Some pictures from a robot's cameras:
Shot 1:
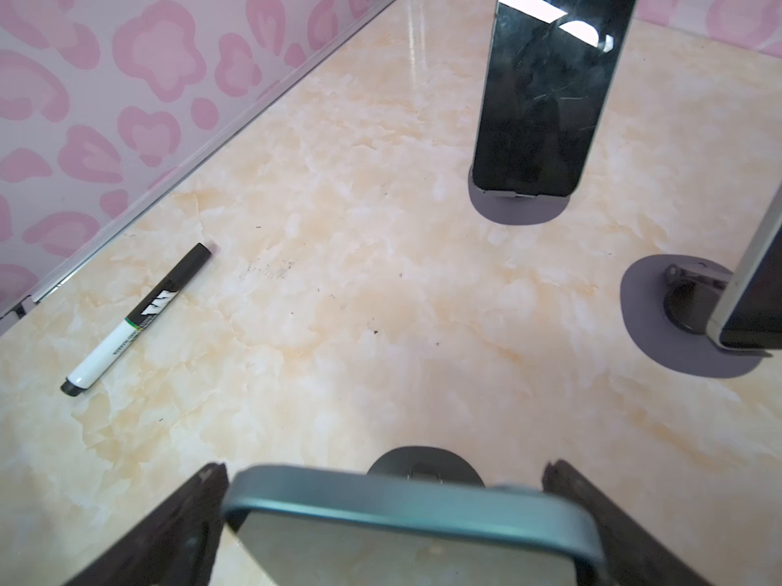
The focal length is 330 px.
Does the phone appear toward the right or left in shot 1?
right
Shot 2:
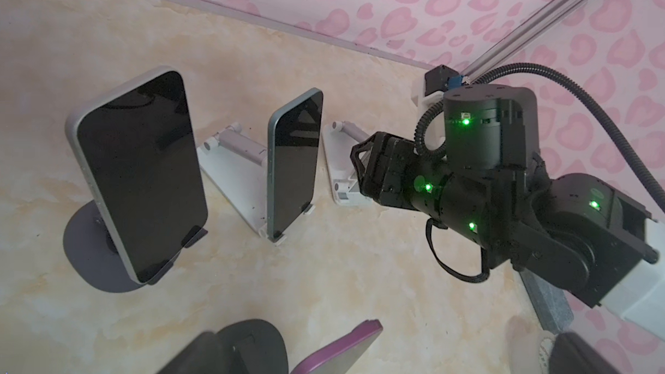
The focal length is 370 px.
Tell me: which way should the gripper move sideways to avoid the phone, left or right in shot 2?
right
